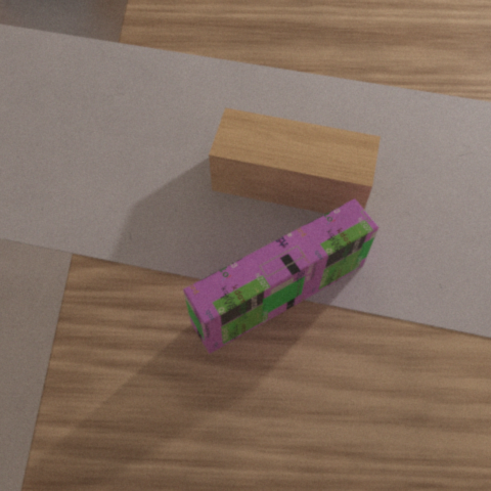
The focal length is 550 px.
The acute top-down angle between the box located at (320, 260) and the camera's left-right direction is 31 degrees.
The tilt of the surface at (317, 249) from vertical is 90 degrees.
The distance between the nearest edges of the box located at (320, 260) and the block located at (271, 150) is 2 centimeters.
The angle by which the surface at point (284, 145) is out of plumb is 90 degrees.
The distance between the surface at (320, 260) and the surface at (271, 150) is 11 centimeters.
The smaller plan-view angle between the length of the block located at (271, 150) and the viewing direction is 76 degrees.
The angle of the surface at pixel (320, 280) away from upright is 0 degrees.
